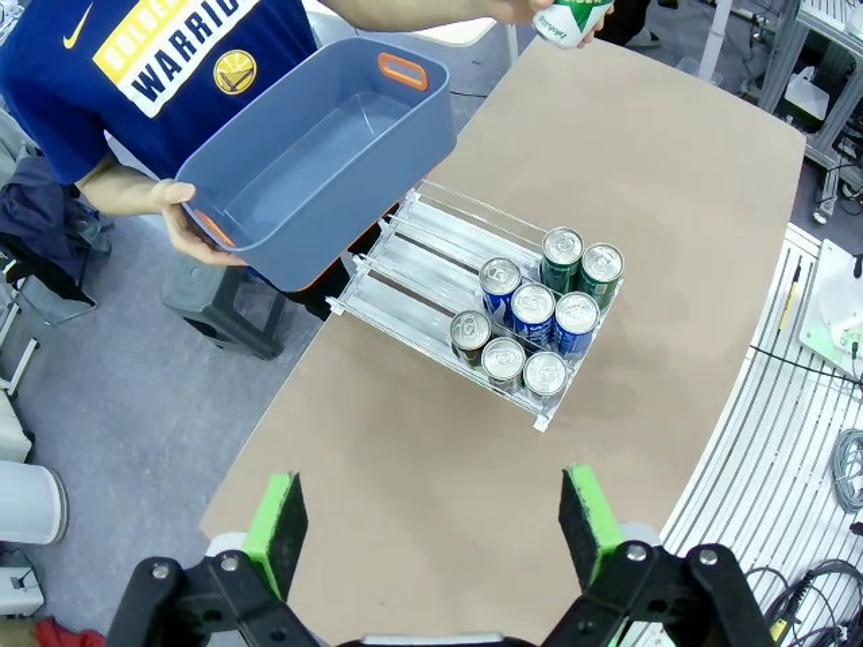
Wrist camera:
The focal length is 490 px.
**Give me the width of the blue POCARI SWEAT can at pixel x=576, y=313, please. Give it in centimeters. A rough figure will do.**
Best guess: 5 cm.

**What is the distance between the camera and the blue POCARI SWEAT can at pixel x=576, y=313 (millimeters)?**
The blue POCARI SWEAT can at pixel x=576, y=313 sits about 546 mm away.

